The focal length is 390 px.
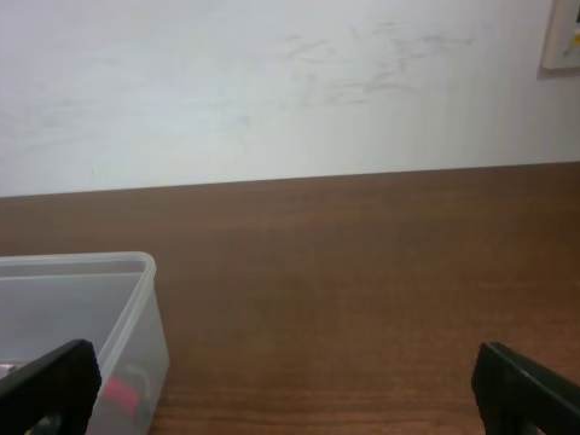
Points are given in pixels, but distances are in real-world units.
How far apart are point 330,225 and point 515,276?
208 mm

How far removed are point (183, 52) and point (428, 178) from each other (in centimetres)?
40.2

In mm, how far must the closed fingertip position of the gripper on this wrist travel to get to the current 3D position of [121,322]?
159

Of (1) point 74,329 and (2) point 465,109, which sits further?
(2) point 465,109

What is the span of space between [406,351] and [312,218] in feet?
0.774

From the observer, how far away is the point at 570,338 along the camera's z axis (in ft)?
1.025

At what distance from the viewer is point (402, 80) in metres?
0.557

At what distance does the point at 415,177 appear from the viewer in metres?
0.600

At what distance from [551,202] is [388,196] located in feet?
0.662

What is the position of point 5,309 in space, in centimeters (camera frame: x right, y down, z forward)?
(-22.6, 7.4, 30.4)

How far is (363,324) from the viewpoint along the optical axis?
0.343 metres

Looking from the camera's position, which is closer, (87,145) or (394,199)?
(394,199)

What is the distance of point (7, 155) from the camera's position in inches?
24.71

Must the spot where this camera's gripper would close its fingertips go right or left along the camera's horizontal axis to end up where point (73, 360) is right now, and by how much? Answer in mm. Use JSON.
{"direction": "left", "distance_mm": 45}

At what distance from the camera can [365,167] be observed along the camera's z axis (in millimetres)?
622

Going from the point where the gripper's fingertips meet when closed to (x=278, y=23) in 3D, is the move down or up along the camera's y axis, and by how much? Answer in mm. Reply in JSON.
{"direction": "up", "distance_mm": 297}

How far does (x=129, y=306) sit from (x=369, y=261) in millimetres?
262

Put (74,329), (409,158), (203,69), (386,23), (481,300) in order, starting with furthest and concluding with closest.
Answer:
(409,158)
(203,69)
(386,23)
(481,300)
(74,329)

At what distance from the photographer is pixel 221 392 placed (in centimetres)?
29.4

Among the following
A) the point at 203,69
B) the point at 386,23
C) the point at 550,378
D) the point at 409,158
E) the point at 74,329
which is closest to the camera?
the point at 550,378

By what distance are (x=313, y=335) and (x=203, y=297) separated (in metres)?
0.121

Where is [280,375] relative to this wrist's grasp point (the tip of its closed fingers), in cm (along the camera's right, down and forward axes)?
(-0.5, 8.7, 20.8)

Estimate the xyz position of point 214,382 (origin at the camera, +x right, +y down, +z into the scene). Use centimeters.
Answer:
(-5.8, 12.7, 30.1)

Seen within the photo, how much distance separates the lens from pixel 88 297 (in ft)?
0.964

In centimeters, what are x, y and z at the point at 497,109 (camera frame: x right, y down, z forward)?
(30.1, -15.7, 57.2)

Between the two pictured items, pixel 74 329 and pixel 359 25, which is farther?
pixel 359 25

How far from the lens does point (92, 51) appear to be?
54.8cm
